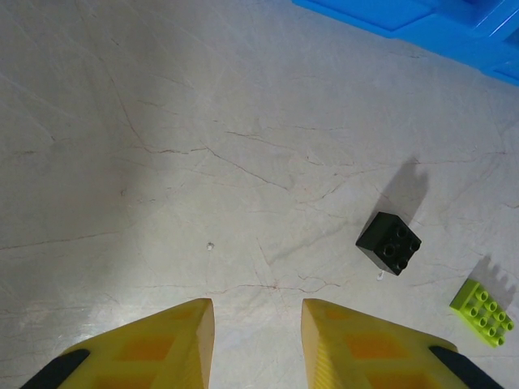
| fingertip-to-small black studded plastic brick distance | 15.6 cm |
